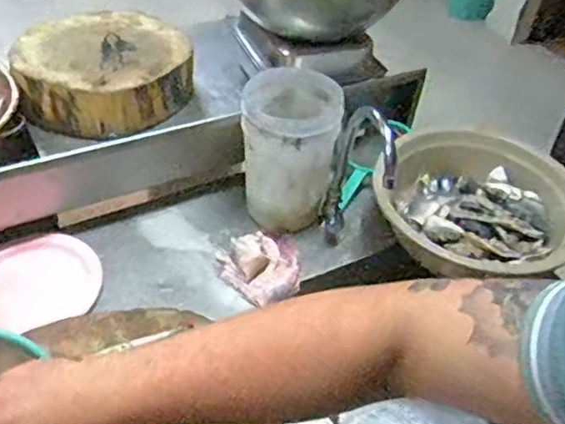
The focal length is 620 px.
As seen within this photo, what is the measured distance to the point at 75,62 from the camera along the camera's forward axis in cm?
121.8

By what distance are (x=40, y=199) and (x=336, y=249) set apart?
0.535 metres

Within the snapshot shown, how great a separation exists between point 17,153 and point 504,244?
880 mm

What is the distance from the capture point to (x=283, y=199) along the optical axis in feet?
3.566

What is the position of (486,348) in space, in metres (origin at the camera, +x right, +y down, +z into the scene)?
(0.118, 0.079, 0.382)

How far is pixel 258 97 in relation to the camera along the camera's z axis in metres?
1.076

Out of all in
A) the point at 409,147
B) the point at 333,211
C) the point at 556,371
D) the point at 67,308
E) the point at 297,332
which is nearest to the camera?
the point at 556,371

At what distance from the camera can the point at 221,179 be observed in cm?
115.9

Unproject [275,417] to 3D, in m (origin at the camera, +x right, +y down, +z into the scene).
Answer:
(-0.006, 0.144, 0.449)

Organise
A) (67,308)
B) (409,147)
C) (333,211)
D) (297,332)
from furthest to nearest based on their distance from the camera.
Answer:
(409,147) → (333,211) → (67,308) → (297,332)

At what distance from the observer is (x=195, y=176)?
1148 mm

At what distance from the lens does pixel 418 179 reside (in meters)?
1.270

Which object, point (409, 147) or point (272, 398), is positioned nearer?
point (272, 398)

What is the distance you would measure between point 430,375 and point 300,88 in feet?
2.423

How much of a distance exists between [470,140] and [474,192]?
11.2 centimetres

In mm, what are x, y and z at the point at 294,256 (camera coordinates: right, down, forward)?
(19, 75, 1073)

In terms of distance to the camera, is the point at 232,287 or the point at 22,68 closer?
the point at 232,287

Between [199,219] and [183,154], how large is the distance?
0.121 meters

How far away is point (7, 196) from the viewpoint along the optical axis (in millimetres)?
1035

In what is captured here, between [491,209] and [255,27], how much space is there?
598mm

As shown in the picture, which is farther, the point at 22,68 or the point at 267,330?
the point at 22,68

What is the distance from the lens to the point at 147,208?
3.652 ft

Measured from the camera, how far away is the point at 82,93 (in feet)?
3.725
